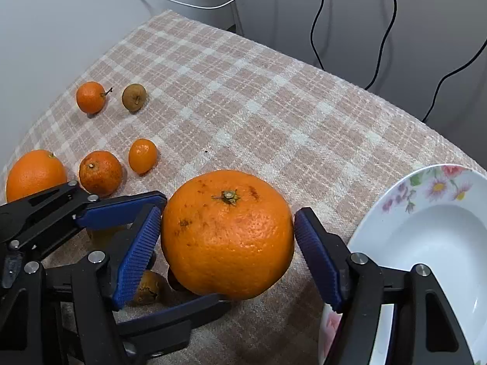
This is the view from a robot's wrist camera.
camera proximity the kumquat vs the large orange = the large orange
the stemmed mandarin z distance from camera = 22.7 cm
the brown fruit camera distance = 21.8 cm
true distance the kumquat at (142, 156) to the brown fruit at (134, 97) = 7.0 cm
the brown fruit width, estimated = 2.8 cm
